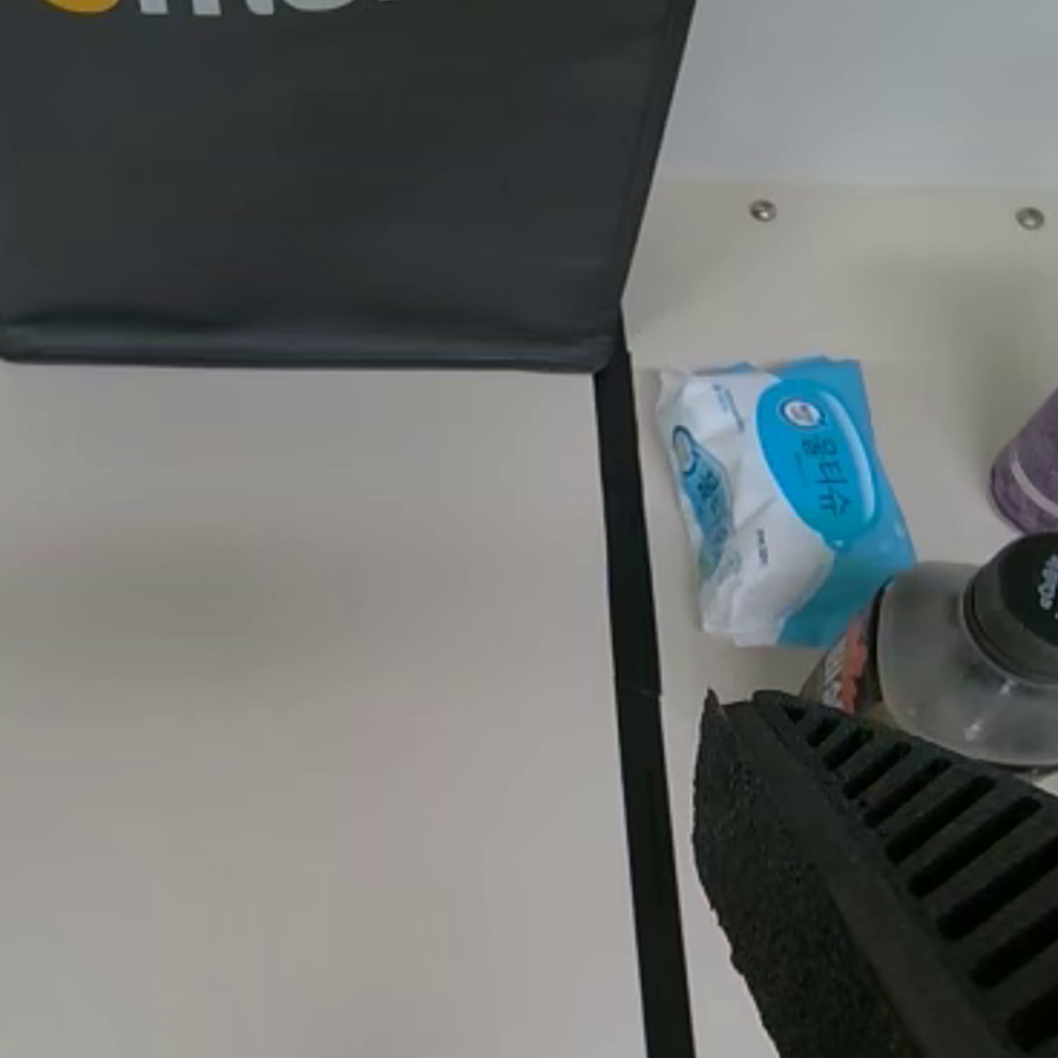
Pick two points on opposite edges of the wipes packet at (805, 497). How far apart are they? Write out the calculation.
Actual span ≈ 8.1 cm
Edges: (689, 522), (885, 480)
Apparent span = √((885 − 689)² + (522 − 480)²) = 200 px
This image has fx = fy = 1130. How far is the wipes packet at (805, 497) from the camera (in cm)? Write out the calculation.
Distance from the camera = focal length × actual span / apparent span = 1130 × 8.1 / 200 = 45.8 cm
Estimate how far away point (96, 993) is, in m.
0.415
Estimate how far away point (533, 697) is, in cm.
46.9
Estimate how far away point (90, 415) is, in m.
0.523
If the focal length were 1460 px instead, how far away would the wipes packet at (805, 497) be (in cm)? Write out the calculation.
Distance from the camera = focal length × actual span / apparent span = 1460 × 8.1 / 200 = 59.1 cm
